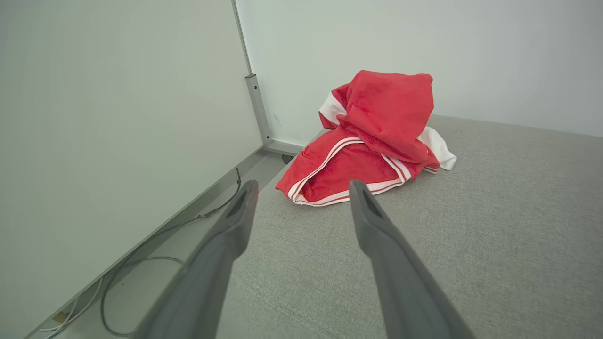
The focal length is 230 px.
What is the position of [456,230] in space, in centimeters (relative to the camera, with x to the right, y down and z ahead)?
(17.2, 7.4, 25.1)

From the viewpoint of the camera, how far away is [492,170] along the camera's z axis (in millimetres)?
305

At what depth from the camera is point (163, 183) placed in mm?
694

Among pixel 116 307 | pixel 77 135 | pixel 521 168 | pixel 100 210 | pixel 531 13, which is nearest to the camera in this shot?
pixel 521 168

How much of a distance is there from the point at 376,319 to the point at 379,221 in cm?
18.3

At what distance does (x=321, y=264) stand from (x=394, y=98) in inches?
8.97

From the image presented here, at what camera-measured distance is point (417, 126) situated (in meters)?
0.290

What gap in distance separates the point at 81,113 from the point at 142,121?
0.127 meters

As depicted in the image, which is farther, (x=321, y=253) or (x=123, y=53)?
(x=123, y=53)

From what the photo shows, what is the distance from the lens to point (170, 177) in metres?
0.707

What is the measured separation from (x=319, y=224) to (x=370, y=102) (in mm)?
185

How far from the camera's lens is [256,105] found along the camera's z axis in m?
0.907

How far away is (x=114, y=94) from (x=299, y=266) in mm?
594

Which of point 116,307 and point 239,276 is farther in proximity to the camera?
point 116,307

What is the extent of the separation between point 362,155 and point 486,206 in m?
0.156

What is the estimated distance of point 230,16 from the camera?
732mm

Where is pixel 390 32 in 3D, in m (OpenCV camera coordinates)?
(0.233, -0.336, 0.584)

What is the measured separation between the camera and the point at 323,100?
2.621 feet

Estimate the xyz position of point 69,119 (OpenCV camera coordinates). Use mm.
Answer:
(-503, -96, 483)

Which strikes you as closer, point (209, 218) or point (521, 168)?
point (521, 168)

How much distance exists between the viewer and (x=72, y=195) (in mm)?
518

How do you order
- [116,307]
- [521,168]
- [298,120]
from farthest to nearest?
1. [298,120]
2. [116,307]
3. [521,168]

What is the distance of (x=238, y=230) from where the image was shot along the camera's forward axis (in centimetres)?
7.9
